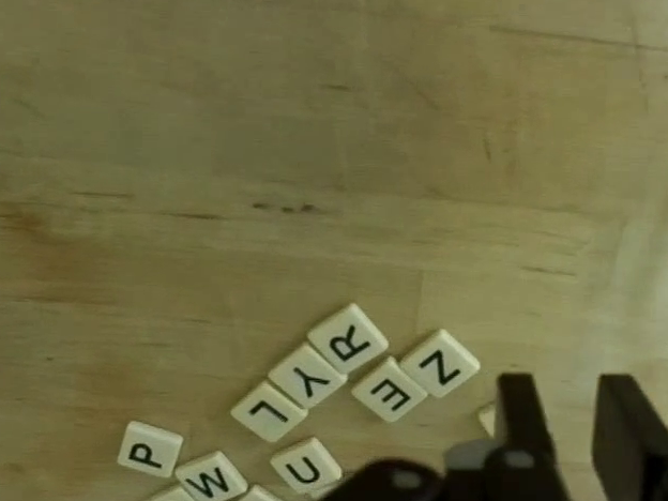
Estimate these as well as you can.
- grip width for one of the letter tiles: 2 centimeters
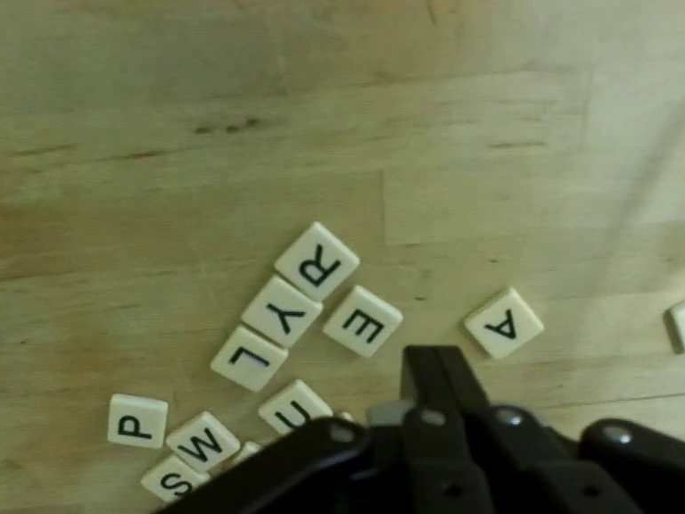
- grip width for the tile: 2 centimeters
